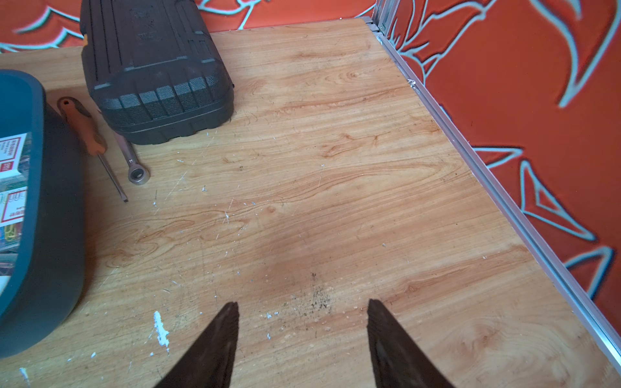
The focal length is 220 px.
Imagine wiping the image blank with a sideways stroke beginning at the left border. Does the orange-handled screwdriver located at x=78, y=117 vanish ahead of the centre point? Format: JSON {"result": "yes"}
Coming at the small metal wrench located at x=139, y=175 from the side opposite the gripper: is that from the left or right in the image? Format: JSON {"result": "left"}
